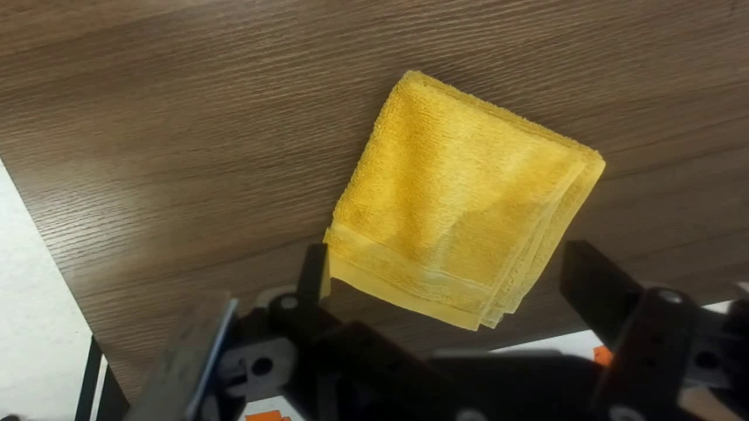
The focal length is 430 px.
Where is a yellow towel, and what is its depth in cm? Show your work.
Location: (462, 192)
Endpoints: (413, 311), (505, 109)
Span in the image = sqrt((505 - 413)^2 + (311 - 109)^2) = 222 px
Actual span: about 18.2 cm
Depth = focal length * actual span / span in the image = 430 * 18.2 / 222 = 35.3 cm
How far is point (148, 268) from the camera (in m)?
0.369
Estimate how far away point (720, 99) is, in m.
0.328
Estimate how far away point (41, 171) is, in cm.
33.8
